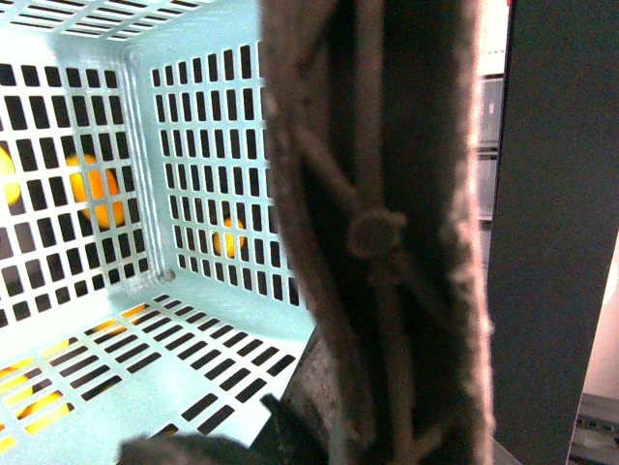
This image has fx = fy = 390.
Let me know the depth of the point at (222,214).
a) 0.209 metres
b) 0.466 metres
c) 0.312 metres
c)
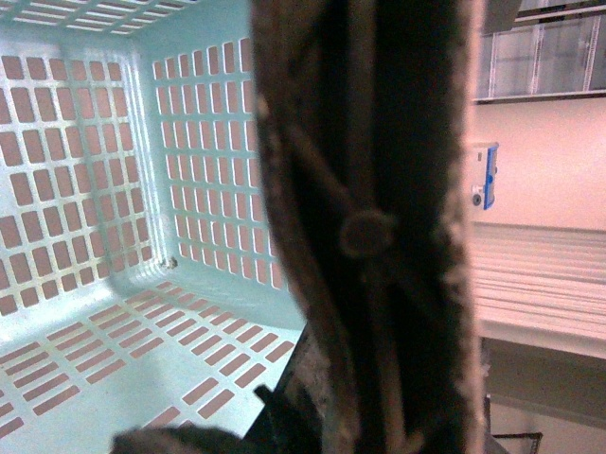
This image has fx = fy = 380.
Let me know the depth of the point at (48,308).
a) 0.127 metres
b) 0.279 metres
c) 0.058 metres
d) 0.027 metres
b)
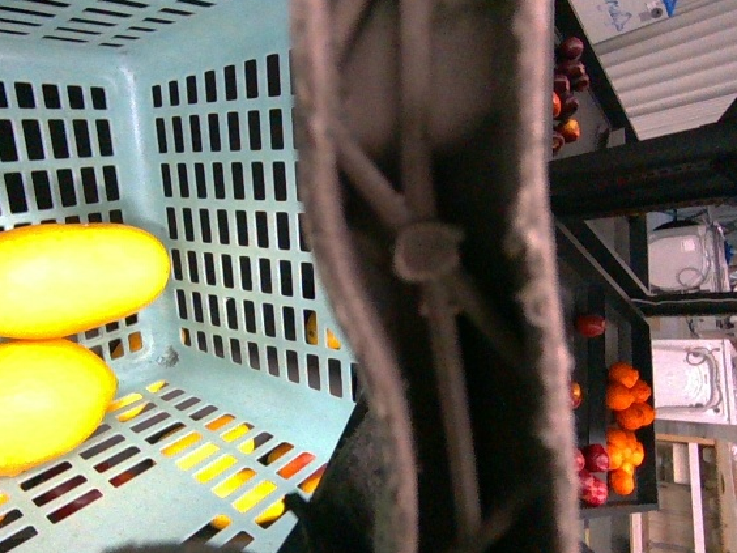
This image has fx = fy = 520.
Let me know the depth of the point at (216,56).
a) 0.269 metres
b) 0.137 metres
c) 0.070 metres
a)
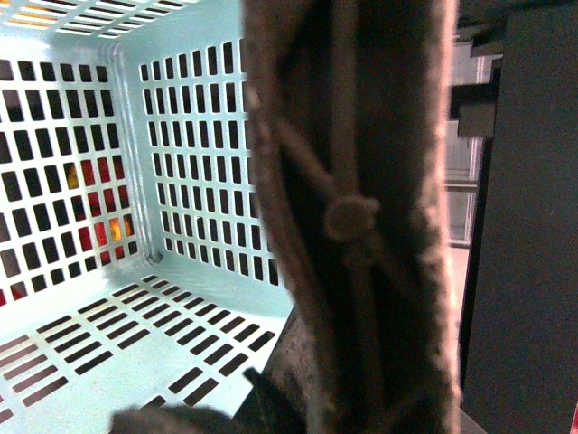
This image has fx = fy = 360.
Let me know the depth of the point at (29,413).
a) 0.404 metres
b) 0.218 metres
b)
